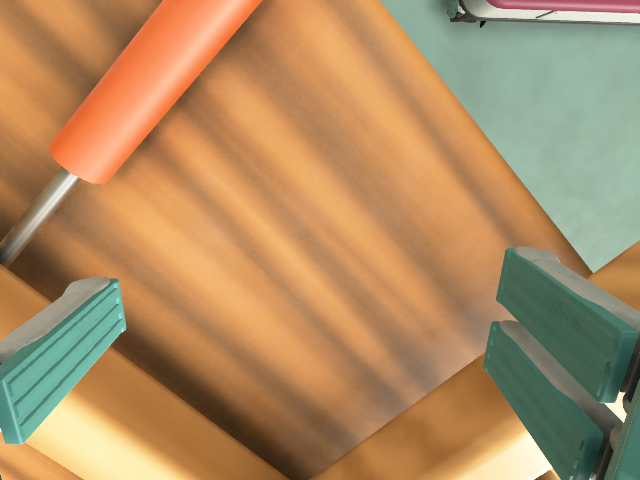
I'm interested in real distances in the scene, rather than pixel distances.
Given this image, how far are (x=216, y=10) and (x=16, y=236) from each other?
0.14 meters

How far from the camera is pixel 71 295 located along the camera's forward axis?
111mm

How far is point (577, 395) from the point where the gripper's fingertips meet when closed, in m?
0.07

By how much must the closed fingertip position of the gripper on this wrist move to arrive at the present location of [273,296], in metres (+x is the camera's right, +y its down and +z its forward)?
(-0.023, 0.010, 0.095)

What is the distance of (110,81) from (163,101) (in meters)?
0.02

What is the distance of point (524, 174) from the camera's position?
0.99 m

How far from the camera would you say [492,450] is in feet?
0.55

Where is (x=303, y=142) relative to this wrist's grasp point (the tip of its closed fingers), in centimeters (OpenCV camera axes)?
(-0.5, -7.0, 6.7)

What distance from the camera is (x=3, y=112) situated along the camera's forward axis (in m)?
0.19

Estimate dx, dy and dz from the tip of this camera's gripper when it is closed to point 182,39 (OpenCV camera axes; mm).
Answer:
(-51, -101, 27)

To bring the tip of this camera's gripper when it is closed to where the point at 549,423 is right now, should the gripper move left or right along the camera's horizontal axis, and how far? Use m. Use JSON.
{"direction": "right", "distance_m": 0.061}

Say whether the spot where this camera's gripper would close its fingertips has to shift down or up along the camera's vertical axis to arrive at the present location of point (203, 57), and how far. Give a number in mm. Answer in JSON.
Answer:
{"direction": "up", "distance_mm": 98}

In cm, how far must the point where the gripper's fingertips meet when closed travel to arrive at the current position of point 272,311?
10.2

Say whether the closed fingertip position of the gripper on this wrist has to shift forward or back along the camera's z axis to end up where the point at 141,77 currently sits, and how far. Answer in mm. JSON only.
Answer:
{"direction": "forward", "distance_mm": 31}

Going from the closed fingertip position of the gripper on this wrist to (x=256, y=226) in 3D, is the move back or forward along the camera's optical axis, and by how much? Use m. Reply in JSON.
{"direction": "forward", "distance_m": 0.081}

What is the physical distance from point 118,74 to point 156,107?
18mm

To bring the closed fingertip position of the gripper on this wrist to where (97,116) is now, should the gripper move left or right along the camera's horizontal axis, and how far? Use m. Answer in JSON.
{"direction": "left", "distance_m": 0.090}

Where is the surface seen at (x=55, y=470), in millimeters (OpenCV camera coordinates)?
(-177, 154, 263)

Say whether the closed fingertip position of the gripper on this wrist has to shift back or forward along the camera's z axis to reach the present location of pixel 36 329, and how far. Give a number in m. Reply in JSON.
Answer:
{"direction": "back", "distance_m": 0.035}

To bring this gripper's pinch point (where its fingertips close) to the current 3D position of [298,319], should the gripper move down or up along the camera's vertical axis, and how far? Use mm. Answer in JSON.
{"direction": "down", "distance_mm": 24}
